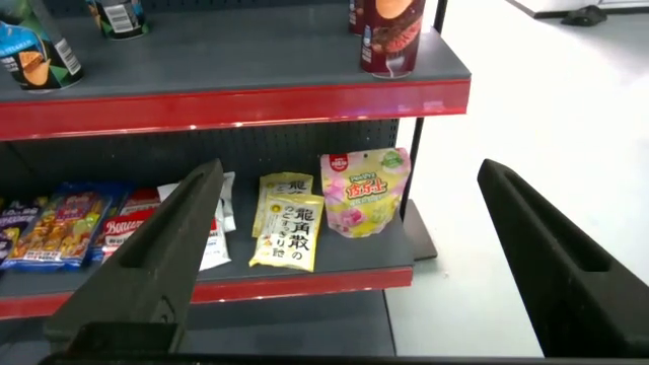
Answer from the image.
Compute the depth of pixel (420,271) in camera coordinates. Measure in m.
about 1.397 meters
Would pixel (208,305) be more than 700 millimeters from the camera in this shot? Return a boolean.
true
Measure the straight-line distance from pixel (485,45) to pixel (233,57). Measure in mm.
about 2944 millimeters
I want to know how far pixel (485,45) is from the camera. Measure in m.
about 2.800 meters
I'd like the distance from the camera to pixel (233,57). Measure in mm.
about 442 millimeters
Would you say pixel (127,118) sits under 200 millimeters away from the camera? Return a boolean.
false
